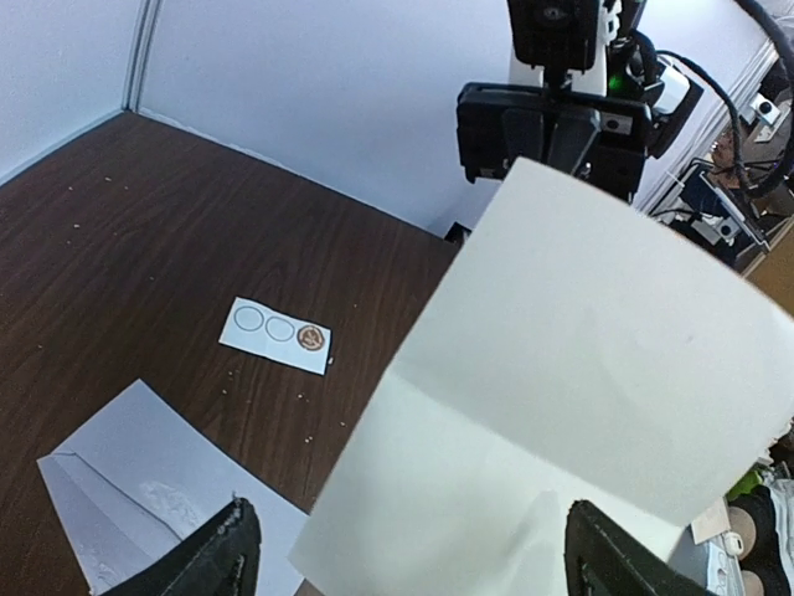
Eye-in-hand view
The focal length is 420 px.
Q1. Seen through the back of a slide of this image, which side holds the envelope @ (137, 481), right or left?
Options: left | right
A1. right

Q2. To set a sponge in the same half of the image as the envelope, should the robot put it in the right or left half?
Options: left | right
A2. left

